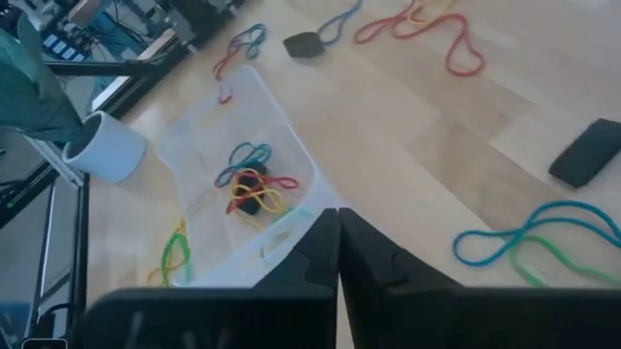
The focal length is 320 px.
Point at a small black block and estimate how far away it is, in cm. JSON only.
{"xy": [303, 44], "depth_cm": 40.4}
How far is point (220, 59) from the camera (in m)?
0.538
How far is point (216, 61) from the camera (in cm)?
54.2
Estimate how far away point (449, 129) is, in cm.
26.9
